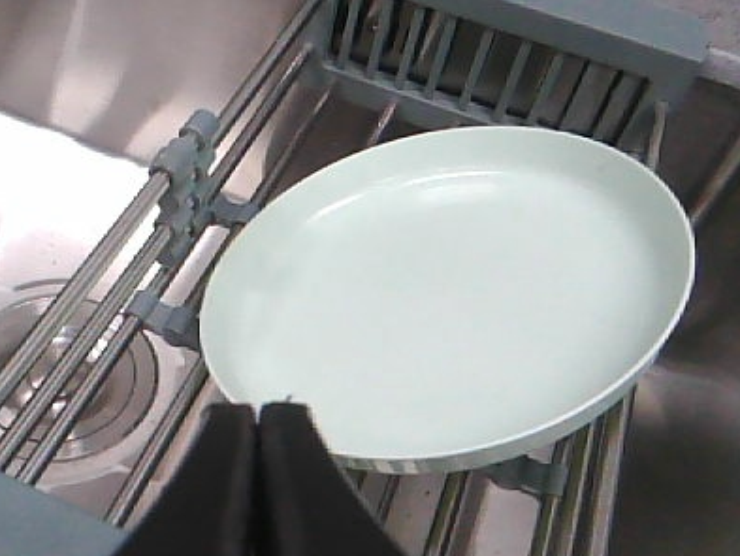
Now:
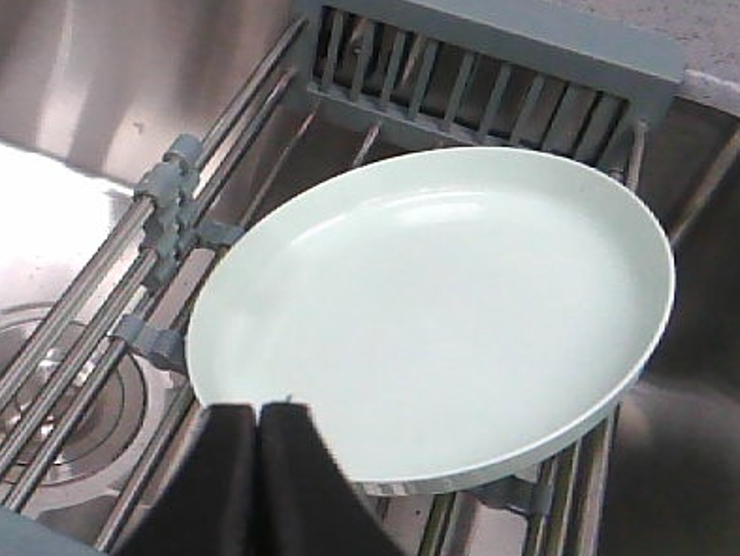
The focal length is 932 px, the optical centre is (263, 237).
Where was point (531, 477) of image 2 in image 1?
[544, 458]
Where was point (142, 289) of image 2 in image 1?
[156, 265]
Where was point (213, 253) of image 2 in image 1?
[228, 230]
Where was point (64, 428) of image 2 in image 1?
[77, 405]
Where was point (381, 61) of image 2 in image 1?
[398, 37]
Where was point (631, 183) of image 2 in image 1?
[651, 164]
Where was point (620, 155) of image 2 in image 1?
[640, 135]
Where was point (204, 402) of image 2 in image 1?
[217, 379]
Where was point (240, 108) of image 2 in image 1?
[256, 84]
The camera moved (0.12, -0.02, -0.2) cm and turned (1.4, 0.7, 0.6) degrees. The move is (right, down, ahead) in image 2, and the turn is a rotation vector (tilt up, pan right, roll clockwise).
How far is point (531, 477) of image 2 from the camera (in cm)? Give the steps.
Same point in image 1: (544, 458)
Lens distortion: small
Corrected for the turn = (544, 458) rotated by (-1.4, -0.7, -0.6) degrees = (536, 478)
Shift in x = 536 - 531 = 5 px, too small to triangulate
Depth ~ 32.3 cm
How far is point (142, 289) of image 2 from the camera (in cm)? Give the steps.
Same point in image 1: (156, 265)
Lens distortion: small
Corrected for the turn = (156, 265) rotated by (-1.4, -0.7, -0.6) degrees = (145, 289)
Shift in x = 145 - 142 = 3 px, too small to triangulate
Depth ~ 39.7 cm
